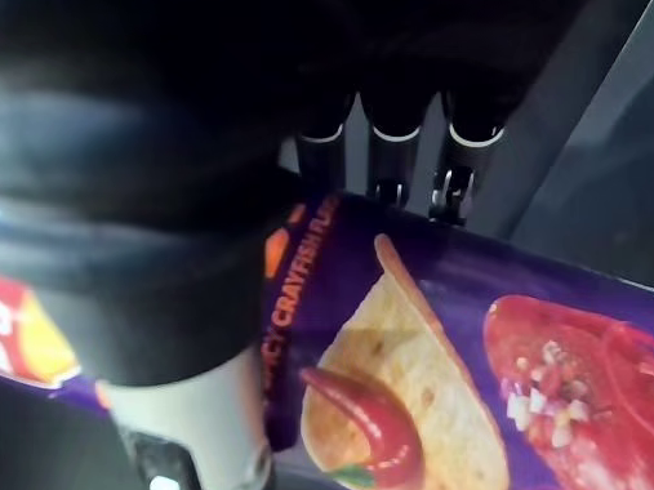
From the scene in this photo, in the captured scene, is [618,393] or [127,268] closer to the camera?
[127,268]

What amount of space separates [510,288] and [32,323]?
0.107 m

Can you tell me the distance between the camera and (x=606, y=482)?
0.077m

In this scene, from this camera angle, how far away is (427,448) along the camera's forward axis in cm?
8.2

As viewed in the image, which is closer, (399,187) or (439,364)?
(439,364)

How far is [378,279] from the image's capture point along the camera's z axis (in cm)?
8.8

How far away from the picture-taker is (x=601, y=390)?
0.079 meters

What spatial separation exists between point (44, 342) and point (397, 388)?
0.080 meters

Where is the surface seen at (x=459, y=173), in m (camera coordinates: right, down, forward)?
(0.036, -0.019, 0.109)

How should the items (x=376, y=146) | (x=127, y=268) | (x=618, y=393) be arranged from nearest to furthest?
1. (x=127, y=268)
2. (x=618, y=393)
3. (x=376, y=146)

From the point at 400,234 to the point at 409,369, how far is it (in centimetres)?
3.1

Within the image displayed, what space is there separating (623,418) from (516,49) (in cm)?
7.6

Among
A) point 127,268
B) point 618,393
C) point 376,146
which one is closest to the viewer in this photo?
point 127,268

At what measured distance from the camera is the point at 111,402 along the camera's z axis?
2.57 inches

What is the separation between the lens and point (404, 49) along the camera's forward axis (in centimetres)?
6.7

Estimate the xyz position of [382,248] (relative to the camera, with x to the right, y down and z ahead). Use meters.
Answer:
(0.013, 0.001, 0.090)

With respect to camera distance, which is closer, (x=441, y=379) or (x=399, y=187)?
(x=441, y=379)

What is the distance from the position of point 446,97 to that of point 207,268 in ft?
0.226

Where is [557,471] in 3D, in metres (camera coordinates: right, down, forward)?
(0.050, 0.049, 0.079)

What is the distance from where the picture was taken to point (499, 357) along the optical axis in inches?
3.25

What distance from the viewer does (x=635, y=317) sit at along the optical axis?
8.6 cm

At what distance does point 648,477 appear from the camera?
0.248ft

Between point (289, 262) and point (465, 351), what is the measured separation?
43 millimetres
